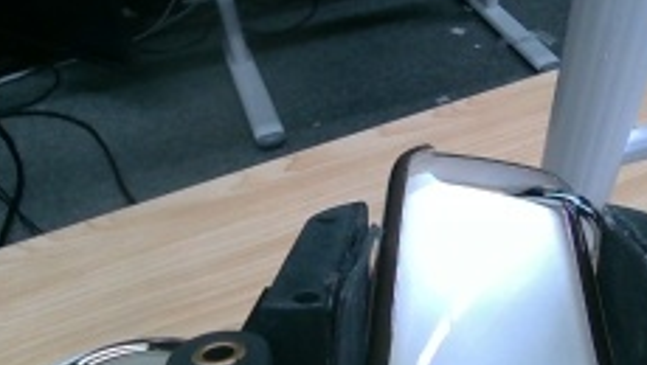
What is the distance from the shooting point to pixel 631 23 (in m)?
0.115

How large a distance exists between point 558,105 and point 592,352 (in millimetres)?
78

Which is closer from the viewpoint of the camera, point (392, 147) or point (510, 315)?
point (510, 315)

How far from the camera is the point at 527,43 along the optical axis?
1.643 metres

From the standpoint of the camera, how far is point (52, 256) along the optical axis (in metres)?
0.409

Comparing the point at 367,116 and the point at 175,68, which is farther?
the point at 175,68

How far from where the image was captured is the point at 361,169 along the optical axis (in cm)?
43.0

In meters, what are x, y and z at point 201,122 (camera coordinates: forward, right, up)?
(1.594, -0.294, 0.147)

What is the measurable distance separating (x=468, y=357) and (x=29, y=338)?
0.347 meters

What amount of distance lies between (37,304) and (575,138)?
1.119ft

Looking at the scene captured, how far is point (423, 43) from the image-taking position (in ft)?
5.708

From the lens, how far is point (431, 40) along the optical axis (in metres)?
1.743

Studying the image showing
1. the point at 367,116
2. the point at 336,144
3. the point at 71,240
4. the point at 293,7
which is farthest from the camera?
the point at 293,7

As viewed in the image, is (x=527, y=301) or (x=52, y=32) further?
(x=52, y=32)

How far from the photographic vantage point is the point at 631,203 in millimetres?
372

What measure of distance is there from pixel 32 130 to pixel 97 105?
161 millimetres

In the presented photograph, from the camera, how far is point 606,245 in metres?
0.090

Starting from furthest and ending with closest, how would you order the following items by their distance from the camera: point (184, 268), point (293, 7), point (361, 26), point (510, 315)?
point (293, 7), point (361, 26), point (184, 268), point (510, 315)

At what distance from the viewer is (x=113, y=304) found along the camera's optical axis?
14.76 inches

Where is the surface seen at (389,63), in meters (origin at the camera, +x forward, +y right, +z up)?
(1.689, 0.186, 0.327)

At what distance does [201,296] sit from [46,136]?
1410 millimetres

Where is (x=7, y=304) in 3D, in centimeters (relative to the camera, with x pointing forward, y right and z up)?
(38.6, -18.2, -7.2)

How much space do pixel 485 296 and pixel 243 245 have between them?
1.052 ft
